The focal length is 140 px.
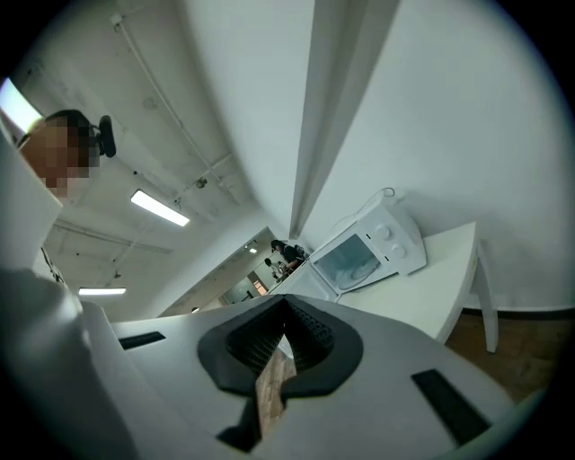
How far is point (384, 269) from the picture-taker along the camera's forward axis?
0.422 meters

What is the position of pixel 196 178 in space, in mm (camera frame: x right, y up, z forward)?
(-1673, 929, 2128)

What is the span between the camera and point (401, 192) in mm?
508

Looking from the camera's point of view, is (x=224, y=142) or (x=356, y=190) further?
(x=224, y=142)

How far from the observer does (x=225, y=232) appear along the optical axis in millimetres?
3446

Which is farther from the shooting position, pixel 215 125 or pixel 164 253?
pixel 164 253

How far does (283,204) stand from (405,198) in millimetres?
1326

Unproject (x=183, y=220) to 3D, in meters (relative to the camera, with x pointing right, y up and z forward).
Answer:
(-1.989, 0.162, 2.226)

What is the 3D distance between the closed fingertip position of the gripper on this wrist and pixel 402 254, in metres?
0.413

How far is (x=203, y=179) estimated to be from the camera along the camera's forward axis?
79.36 inches

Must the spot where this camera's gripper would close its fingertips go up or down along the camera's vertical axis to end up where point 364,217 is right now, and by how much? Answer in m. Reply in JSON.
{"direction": "up", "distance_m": 0.087}

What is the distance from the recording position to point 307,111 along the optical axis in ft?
1.573

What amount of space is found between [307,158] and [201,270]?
3.801m

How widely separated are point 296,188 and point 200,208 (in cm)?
272.9

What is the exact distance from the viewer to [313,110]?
1.597 ft

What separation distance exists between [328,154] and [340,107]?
302 millimetres

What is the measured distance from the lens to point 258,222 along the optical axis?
3.497 metres

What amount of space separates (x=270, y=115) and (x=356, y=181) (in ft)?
2.032

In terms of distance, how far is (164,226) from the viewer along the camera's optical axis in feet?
8.066

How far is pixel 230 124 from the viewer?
121.6 cm

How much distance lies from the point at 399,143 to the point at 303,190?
0.929 meters

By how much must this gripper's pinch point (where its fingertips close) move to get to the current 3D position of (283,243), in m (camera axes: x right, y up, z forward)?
(-0.070, -0.216, 2.324)

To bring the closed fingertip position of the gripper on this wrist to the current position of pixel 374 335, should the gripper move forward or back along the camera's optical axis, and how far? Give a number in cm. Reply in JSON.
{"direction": "back", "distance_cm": 6.0}

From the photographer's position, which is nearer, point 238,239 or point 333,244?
point 333,244

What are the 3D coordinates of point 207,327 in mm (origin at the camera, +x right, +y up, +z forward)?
(-40, -49, 53)

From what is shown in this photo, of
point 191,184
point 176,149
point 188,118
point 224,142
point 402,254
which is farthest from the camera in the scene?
point 191,184

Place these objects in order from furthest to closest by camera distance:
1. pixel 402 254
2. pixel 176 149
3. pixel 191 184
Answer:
pixel 191 184 > pixel 176 149 > pixel 402 254
